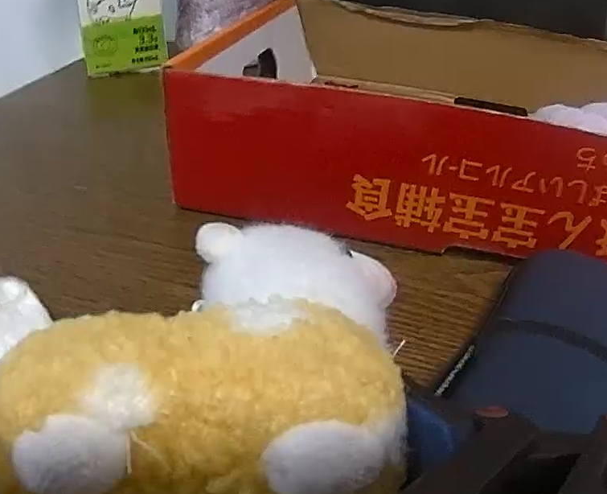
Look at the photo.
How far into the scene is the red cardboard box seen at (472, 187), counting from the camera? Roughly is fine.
242 millimetres, roughly.

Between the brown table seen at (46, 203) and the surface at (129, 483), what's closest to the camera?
The surface at (129, 483) is nearer.

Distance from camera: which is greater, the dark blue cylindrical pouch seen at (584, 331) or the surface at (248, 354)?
Farther: the dark blue cylindrical pouch seen at (584, 331)

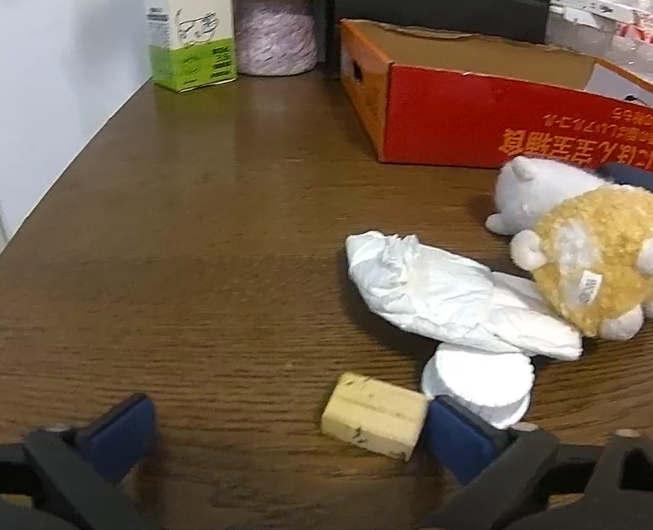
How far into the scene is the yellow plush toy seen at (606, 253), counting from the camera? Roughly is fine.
155 millimetres, roughly.

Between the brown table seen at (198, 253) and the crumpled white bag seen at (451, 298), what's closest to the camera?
The crumpled white bag is nearer.

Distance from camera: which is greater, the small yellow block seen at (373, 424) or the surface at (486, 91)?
Farther: the surface at (486, 91)

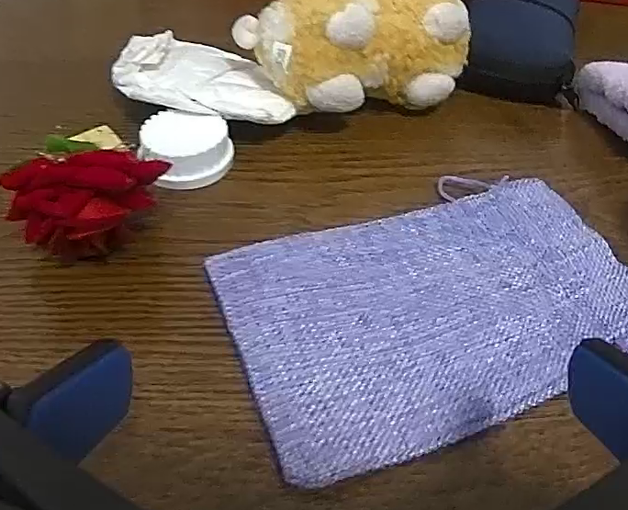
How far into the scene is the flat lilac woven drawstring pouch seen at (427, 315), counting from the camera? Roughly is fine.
228 millimetres, roughly.

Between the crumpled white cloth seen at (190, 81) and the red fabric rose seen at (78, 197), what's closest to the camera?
The red fabric rose is nearer.

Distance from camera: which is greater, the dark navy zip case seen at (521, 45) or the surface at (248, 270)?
Farther: the dark navy zip case seen at (521, 45)

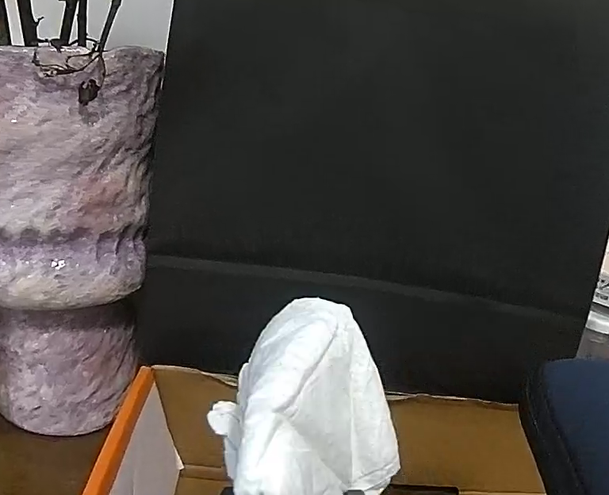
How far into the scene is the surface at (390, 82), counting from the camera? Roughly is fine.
295 millimetres, roughly.

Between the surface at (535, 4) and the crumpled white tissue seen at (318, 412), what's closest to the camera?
The crumpled white tissue seen at (318, 412) is nearer.

